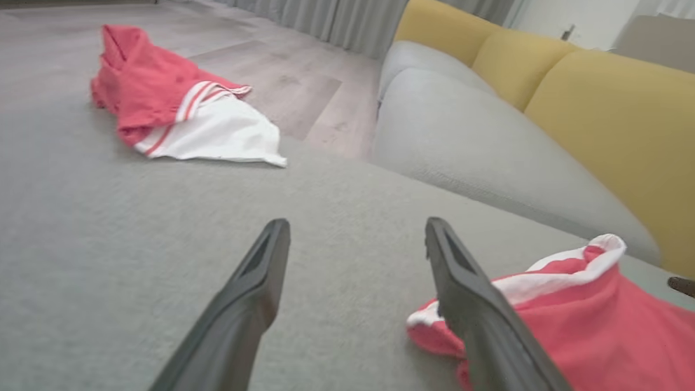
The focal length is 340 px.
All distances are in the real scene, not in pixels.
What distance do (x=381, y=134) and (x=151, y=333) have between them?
0.927 meters

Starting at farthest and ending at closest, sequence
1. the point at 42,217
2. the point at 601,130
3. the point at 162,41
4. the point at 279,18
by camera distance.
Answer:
the point at 279,18
the point at 162,41
the point at 601,130
the point at 42,217

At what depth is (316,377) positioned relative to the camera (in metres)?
0.177

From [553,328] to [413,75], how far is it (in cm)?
127.9

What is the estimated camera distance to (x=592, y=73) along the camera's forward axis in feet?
3.796

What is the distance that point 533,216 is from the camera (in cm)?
60.6

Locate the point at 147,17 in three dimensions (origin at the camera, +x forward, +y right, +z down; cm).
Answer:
(209.7, -122.1, -108.6)

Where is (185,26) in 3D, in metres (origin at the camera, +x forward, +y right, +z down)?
(2.202, -1.035, -1.078)

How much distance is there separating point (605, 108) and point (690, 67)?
454 millimetres

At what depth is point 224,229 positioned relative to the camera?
0.805 ft

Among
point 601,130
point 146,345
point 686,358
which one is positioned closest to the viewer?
point 146,345

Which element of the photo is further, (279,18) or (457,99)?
(279,18)

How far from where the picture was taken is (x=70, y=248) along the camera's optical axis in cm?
19.9

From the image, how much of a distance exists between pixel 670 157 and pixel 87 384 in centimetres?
106.3

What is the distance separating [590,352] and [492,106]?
1101 millimetres

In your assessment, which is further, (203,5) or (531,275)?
(203,5)

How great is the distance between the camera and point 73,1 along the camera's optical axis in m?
1.917

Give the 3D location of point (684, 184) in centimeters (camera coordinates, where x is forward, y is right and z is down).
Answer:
(69.1, 72.2, -2.4)

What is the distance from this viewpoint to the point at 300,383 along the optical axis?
0.172 metres

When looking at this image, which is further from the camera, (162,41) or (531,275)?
(162,41)

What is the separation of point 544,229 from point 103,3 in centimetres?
271.8

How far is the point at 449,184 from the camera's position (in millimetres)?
599

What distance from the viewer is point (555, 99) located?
4.350 feet
